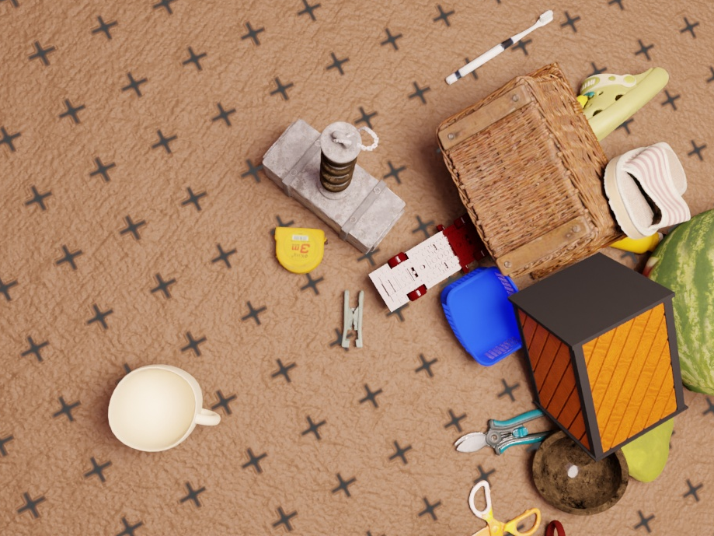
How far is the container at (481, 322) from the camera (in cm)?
93.2
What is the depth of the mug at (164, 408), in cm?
84.5
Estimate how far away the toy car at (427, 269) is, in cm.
93.3
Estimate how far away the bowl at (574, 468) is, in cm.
93.8
